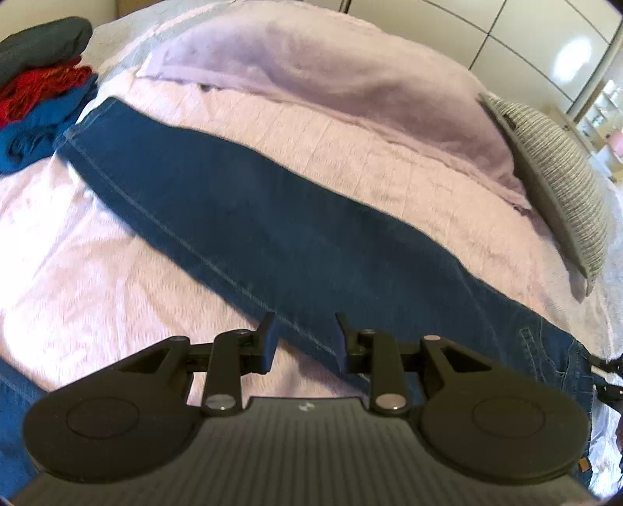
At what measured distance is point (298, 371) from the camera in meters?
0.209

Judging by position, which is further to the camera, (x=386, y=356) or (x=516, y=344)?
(x=516, y=344)

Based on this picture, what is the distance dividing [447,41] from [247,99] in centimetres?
158.1

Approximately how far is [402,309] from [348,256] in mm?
70

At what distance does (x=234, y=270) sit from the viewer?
23.4cm

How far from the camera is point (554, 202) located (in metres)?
0.340

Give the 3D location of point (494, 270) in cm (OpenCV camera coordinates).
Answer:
(22.5, 1.7, 30.3)

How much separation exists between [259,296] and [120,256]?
0.132 meters

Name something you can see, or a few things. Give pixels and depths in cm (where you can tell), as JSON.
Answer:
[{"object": "bed", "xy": [97, 280], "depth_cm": 20.0}, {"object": "grey striped pillow", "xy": [557, 187]}]

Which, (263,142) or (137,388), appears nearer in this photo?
(137,388)

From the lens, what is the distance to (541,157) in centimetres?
33.2

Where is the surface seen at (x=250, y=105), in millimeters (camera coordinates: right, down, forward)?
(-84, -214, 368)

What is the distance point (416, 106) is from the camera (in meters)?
0.370

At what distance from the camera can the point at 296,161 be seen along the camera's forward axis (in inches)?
12.72

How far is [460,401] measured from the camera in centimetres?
5.7

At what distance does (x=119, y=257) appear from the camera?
219mm

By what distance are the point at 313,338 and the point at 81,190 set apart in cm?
28.9
